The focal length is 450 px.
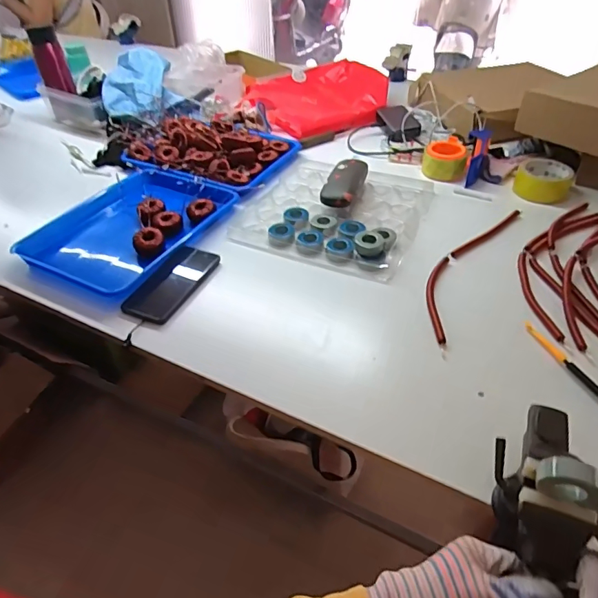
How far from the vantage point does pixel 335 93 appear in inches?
46.12

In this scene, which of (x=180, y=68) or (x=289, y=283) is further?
(x=180, y=68)

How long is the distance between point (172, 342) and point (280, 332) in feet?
0.478

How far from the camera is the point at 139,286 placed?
685mm

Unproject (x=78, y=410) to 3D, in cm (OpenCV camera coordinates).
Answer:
(-66.1, 33.3, 135.6)

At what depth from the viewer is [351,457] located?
1014mm

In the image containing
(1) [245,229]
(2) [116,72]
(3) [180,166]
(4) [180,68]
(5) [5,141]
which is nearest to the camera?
(1) [245,229]

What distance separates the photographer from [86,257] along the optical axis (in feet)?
2.560

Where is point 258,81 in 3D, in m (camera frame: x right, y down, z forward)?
(-0.110, -0.593, 1.236)

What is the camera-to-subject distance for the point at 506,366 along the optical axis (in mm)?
564

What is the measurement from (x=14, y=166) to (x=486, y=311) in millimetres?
1600

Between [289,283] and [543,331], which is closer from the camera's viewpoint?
[543,331]

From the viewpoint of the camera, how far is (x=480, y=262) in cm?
71.3

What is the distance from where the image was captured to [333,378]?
59.2 cm

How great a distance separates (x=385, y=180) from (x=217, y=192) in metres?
0.333

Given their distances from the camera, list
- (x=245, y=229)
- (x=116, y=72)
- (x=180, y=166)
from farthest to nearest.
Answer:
(x=116, y=72) > (x=180, y=166) > (x=245, y=229)

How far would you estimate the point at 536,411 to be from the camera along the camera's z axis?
1.447ft

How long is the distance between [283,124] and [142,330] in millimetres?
726

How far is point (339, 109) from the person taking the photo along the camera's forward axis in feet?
3.662

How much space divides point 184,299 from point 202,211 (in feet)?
0.695

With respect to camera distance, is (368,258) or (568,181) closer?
(368,258)

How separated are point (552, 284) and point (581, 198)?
1.021ft

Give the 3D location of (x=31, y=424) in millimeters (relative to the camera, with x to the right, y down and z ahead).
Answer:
(-769, 361, 1302)
